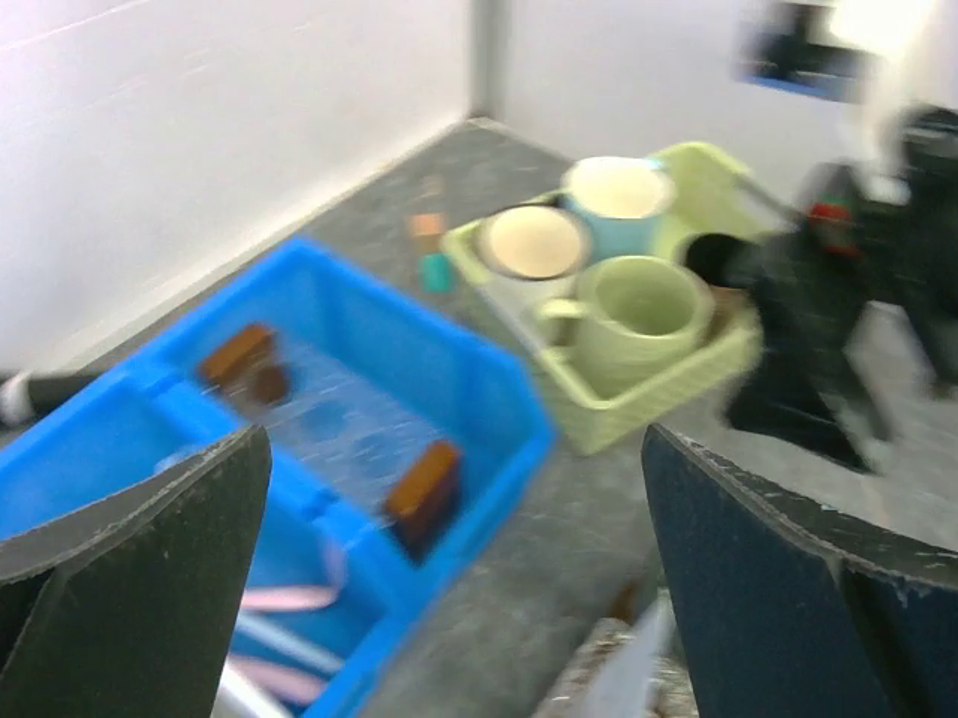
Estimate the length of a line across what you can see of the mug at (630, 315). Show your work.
Real size ≈ 9.7 cm
Edges: (593, 266), (668, 365)
Apparent size = √((668 − 593)² + (365 − 266)²) = 124 px
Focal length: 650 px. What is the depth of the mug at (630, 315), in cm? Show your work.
Distance from the camera = focal length × real size / apparent size = 650 × 9.7 / 124 = 50.8 cm
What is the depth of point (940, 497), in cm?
48.3
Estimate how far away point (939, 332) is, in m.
0.221
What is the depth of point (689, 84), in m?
0.649
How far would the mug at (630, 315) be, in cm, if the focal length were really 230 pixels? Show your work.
Distance from the camera = focal length × real size / apparent size = 230 × 9.7 / 124 = 18.0 cm
